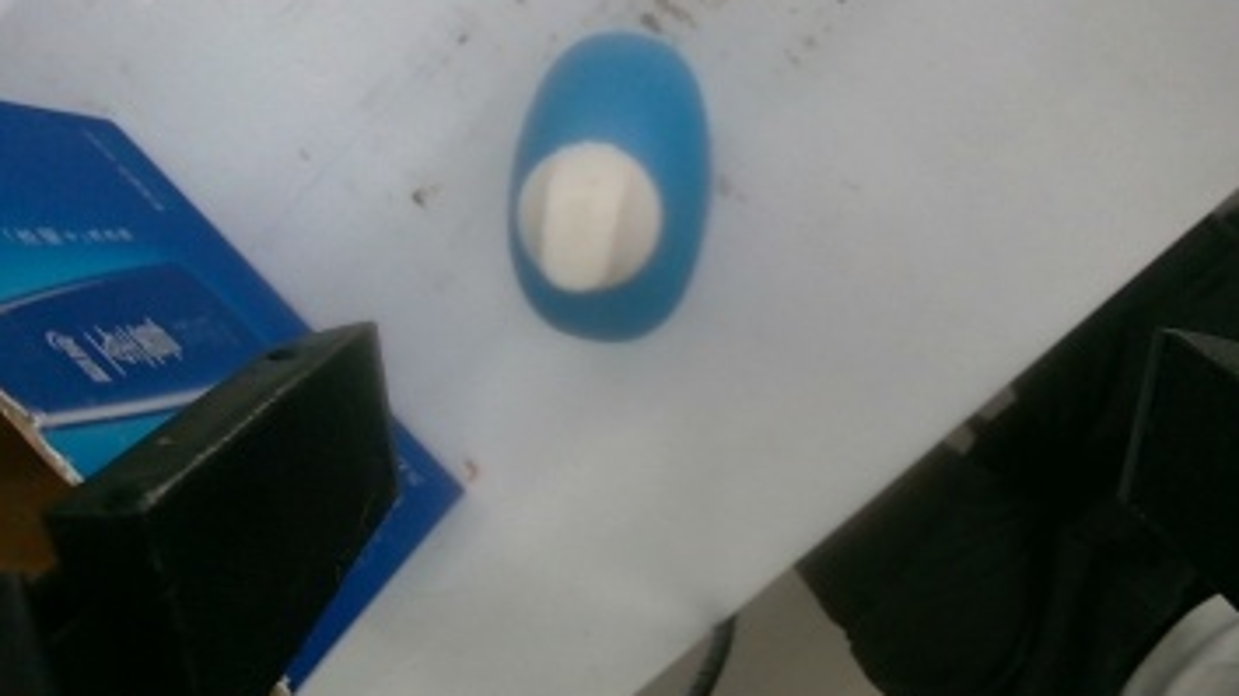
How far does the bottle @ <610, 187> extend at its longest in mm? Tell me briefly.
The maximum extent of the bottle @ <610, 187> is roughly 83 millimetres.
